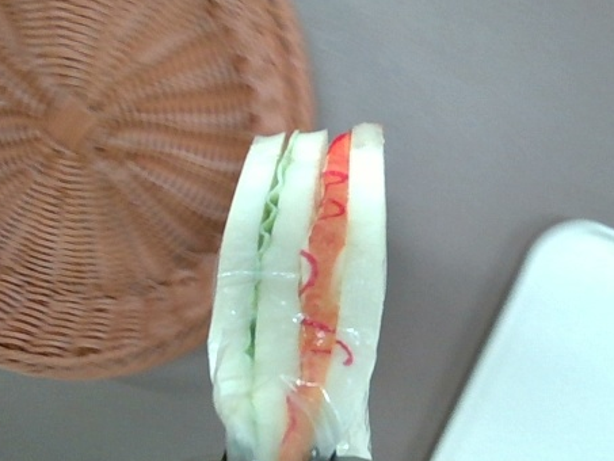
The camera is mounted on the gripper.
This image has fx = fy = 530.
what is distance of the spot at pixel <349, 336> to the camera
In centimeters, please. A rough figure will do. Number only.

15

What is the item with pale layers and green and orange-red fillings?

A wrapped sandwich.

Camera-to-wedge seen at <297, 324> range, in centimeters? A rough figure will do. Number only.

15

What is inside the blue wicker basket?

The wicker basket is brown, and it appears empty.

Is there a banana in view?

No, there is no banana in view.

